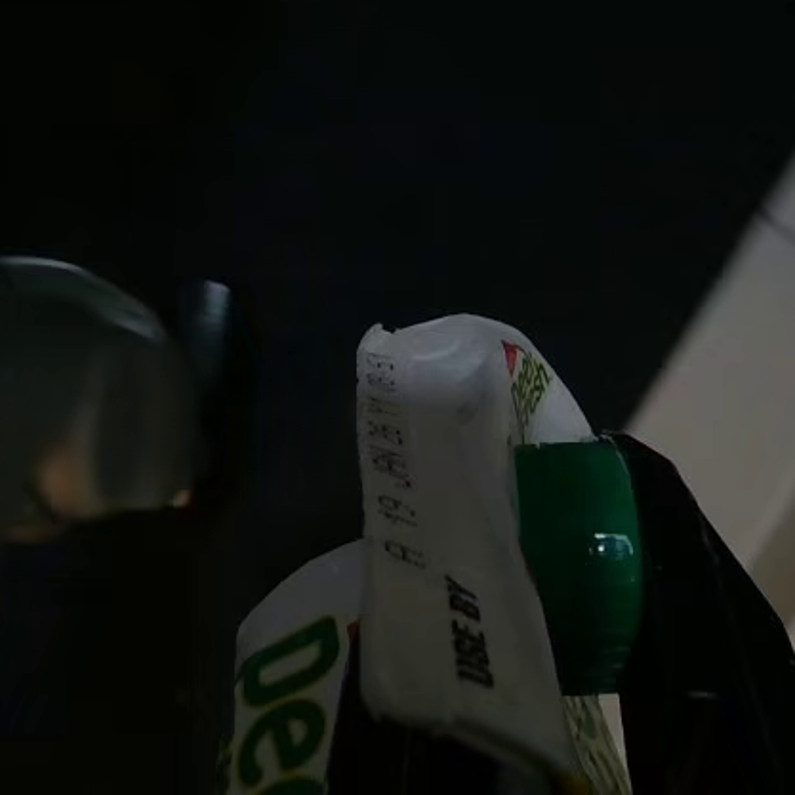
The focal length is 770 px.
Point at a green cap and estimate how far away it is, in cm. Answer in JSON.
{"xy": [582, 546], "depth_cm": 7.1}
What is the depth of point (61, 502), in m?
0.267
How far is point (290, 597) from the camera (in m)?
0.079
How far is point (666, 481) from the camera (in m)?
0.079
